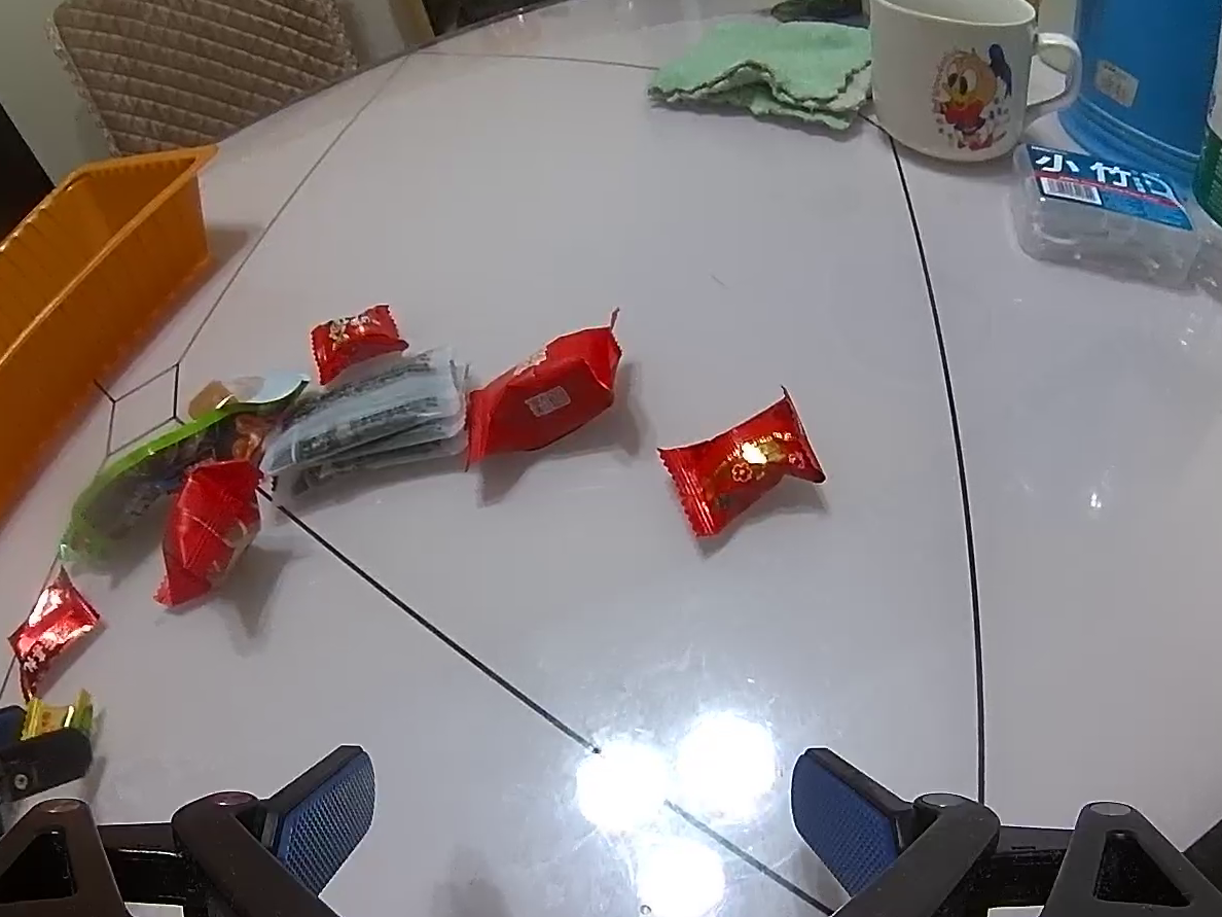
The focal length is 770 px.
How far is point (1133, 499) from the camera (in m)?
0.213
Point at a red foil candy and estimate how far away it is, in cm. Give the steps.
Pixel: (725, 472)
Endpoints: (678, 495), (807, 438)
Span in the image = sqrt((807 - 678)^2 + (495 - 438)^2) = 141 px
Real span ≈ 4.4 cm
Distance from the camera = focal length * real span / span in the image = 770 * 4.4 / 141 = 24.0 cm
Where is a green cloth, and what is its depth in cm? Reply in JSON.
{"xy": [799, 68], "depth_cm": 34.6}
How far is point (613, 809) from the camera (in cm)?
20.4
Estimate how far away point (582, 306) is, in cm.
31.0
